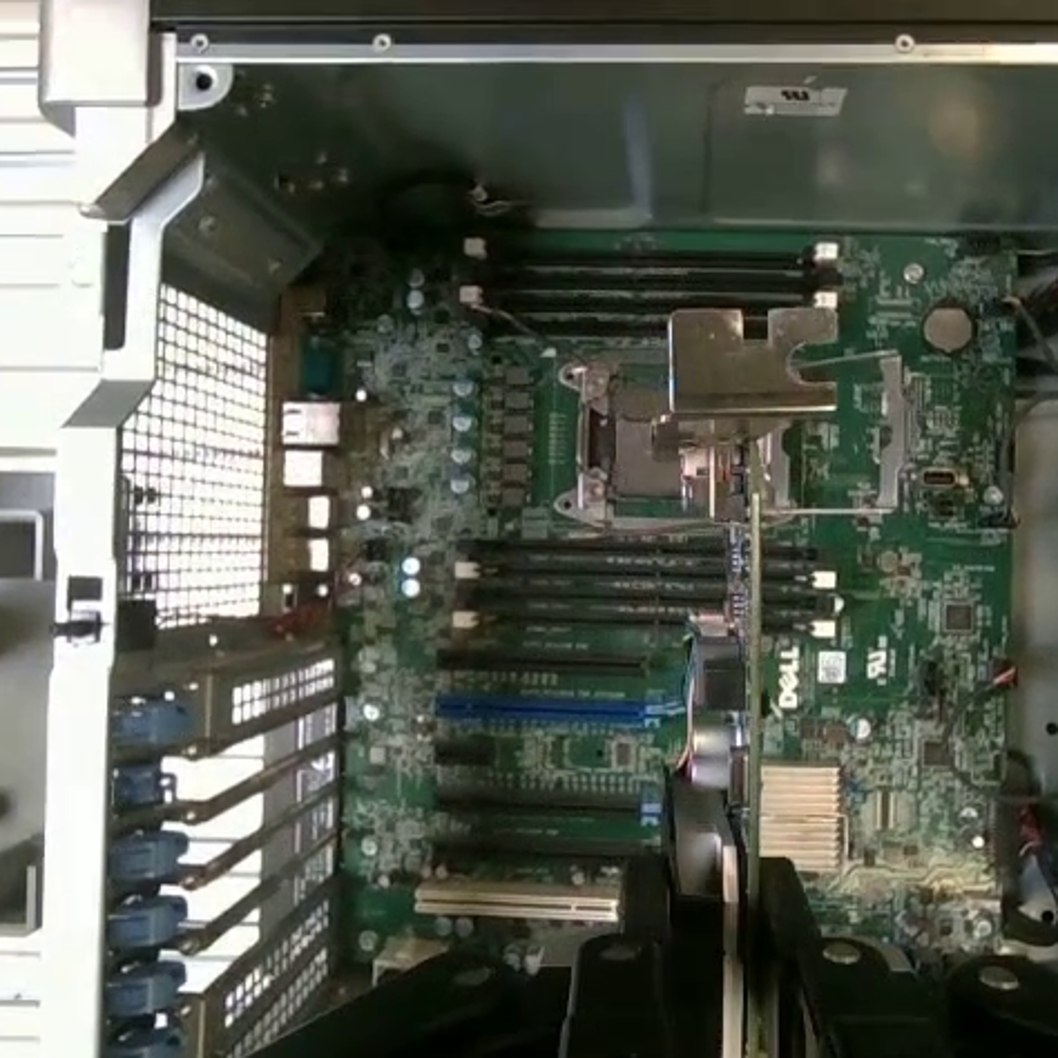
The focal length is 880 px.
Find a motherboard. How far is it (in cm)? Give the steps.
Position in the image: (536, 541)
Edges: (335, 599), (1010, 599)
Apparent span = 1010 − 335 = 675 px
Actual span ≈ 29.0 cm
Distance from the camera = focal length × actual span ÷ apparent span = 880 × 29.0 ÷ 675 = 37.8 cm
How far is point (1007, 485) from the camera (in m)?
0.371
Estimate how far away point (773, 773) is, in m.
0.366
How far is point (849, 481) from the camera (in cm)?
37.5
